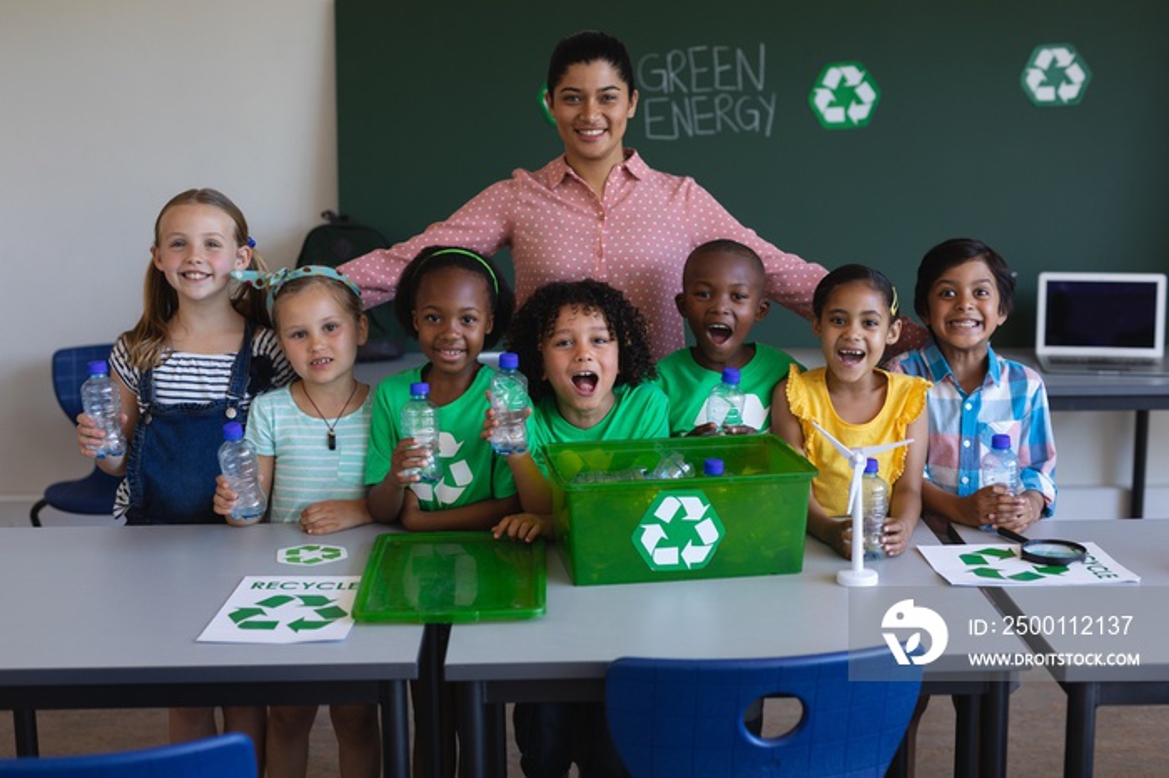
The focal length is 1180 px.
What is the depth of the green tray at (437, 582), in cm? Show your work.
Opposite edges: (360, 578), (546, 578)
Actual size ≈ 30.3 cm
Size in the image = 546 - 360 = 186 px
Distance = focal length * actual size / size in the image = 1180 * 30.3 / 186 = 192.2 cm
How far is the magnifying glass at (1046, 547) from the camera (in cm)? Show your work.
Opposite edges: (997, 533), (1087, 550)
Actual size ≈ 15.7 cm
Size in the image = sqrt((1087 - 997)^2 + (550 - 533)^2) = 92 px
Distance = focal length * actual size / size in the image = 1180 * 15.7 / 92 = 201.4 cm
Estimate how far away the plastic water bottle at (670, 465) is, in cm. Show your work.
Opposite edges: (647, 475), (693, 473)
Actual size ≈ 8.2 cm
Size in the image = sqrt((693 - 647)^2 + (475 - 473)^2) = 46 px
Distance = focal length * actual size / size in the image = 1180 * 8.2 / 46 = 210.3 cm
